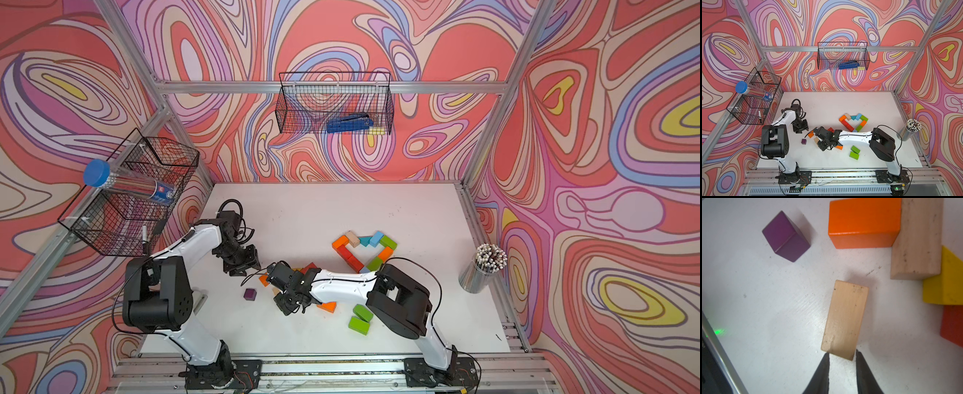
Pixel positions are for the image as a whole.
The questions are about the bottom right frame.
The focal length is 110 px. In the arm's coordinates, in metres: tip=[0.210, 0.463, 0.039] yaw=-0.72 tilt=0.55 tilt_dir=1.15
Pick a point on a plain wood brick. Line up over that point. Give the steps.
Plain wood brick: at (845, 320)
Where the gripper would land: (845, 358)
Error right in the picture ≈ 0.001 m
Error up in the picture ≈ 0.031 m
Picture right, in the arm's axes = (cos(yaw), sin(yaw)) = (cos(-0.72), sin(-0.72)) = (0.752, -0.659)
Picture up, in the arm's axes = (-sin(yaw), cos(yaw)) = (0.659, 0.752)
Move = error right × picture right + error up × picture up = 0.001 × (0.752, -0.659) + 0.031 × (0.659, 0.752) = (0.021, 0.023) m
New position = tip + move = (0.210, 0.463) + (0.021, 0.023) = (0.231, 0.486) m
Length of the move = √(0.021² + 0.023²) = 0.031 m
Lined up to begin with (within 0.02 m)? 0.031 ≥ 0.02, so no
